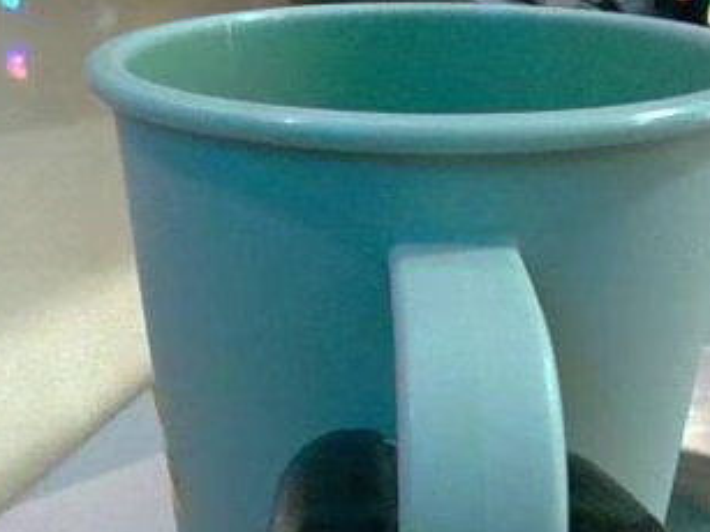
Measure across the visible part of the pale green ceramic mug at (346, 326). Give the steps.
Physical size ~ 7.4 cm
Endpoints: (140, 270), (682, 419)
Size in pixels = sqrt((682 - 140)**2 + (419 - 270)**2) = 562 px
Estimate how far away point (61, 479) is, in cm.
49.4
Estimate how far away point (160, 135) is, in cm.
10.1
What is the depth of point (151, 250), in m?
0.115
